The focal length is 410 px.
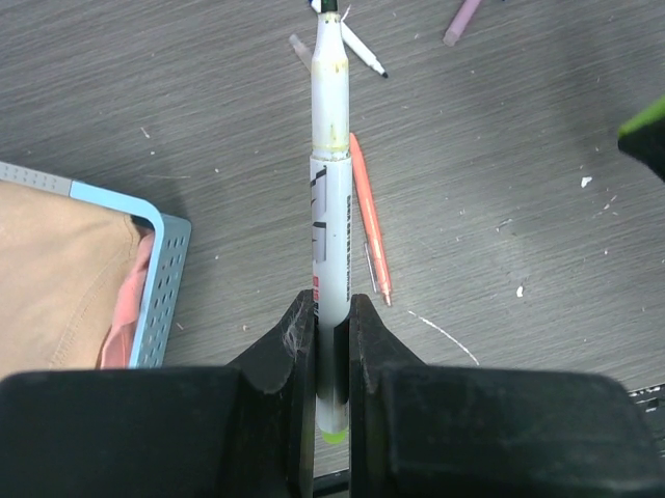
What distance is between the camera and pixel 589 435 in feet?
0.10

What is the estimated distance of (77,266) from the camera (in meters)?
0.28

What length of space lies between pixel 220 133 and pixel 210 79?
44mm

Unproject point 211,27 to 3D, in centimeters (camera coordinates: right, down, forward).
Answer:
(-9.9, -18.2, 32.8)

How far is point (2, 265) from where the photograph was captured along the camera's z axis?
0.28m

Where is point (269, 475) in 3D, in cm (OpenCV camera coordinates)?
(-1.0, 3.5, 6.3)

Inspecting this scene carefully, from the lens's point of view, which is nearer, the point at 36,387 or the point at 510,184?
the point at 36,387

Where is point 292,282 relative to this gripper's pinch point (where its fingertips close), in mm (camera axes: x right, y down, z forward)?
(-32, 10, 198)

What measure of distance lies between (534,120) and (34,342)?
41.4 cm

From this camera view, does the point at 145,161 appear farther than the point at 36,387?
Yes

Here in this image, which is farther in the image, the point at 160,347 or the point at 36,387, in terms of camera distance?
the point at 160,347

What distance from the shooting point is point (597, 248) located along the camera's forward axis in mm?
342

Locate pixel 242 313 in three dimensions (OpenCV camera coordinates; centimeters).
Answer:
(-7.8, 5.4, 35.1)

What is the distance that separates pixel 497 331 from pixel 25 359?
1.192 feet

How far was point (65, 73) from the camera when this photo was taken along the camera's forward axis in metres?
0.33

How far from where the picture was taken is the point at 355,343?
95mm

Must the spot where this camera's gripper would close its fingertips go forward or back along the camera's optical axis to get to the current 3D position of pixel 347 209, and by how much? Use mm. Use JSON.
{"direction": "back", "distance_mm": 51}

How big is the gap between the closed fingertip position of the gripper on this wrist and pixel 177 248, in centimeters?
20.4

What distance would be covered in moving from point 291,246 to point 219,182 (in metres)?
0.08

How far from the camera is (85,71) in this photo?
333 mm

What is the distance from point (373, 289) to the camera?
13.68 inches

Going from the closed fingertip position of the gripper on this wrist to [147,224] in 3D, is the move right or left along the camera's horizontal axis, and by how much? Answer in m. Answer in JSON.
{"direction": "left", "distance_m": 0.132}

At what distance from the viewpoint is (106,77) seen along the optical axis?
1.093 feet

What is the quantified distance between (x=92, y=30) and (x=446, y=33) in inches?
11.29

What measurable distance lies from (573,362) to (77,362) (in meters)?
0.39
